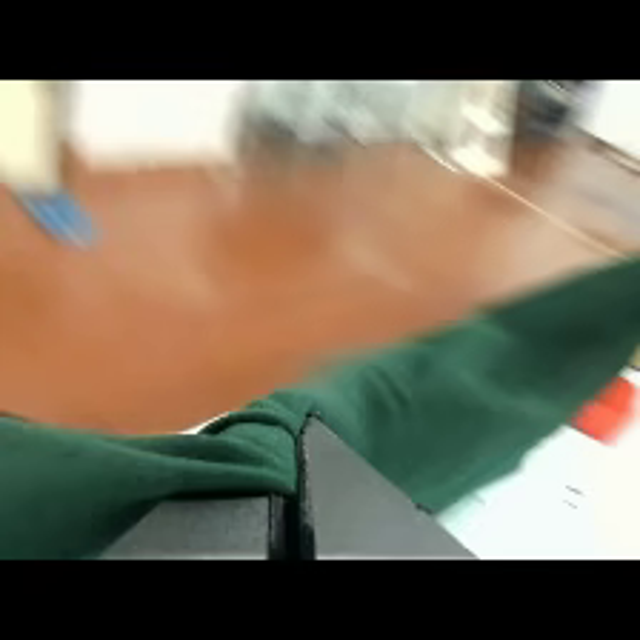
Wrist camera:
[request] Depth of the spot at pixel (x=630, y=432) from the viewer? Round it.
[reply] 135 cm
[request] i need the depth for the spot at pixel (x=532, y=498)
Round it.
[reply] 110 cm
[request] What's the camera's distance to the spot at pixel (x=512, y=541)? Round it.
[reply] 101 cm
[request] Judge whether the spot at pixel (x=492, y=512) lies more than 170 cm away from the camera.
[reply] no
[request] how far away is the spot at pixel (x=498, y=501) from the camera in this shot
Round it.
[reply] 107 cm
